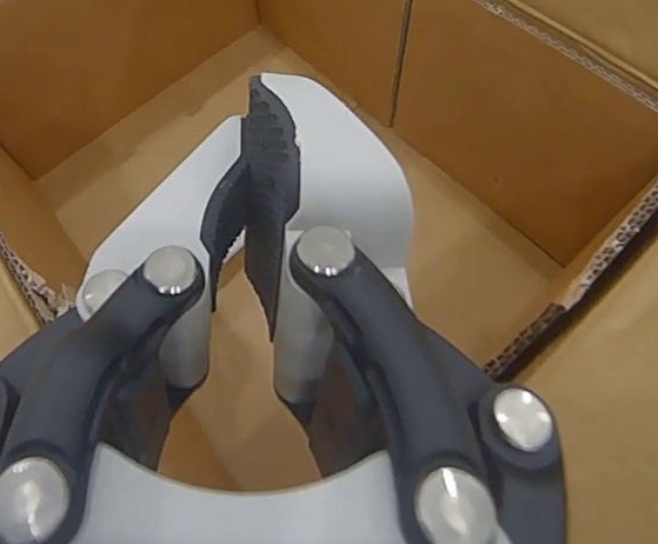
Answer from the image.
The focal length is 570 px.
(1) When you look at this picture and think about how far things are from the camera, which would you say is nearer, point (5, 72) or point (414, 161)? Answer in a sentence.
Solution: Of point (5, 72) and point (414, 161), the lower depth value goes to point (5, 72).
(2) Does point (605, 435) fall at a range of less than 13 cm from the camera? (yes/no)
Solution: no
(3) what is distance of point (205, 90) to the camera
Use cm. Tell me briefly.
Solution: The camera is separated from point (205, 90) by 41.4 cm.
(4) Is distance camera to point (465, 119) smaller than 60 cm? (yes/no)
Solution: yes
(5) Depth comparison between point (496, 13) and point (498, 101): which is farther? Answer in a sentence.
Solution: In terms of distance to the camera, between point (496, 13) and point (498, 101) the larger belongs to point (498, 101).
